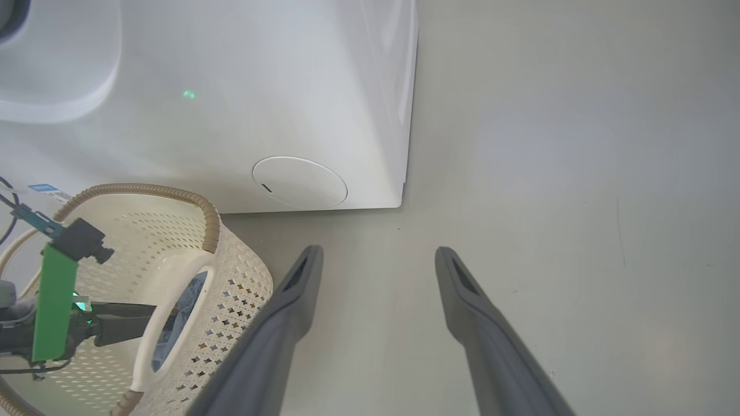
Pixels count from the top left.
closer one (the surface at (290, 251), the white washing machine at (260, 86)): The white washing machine at (260, 86).
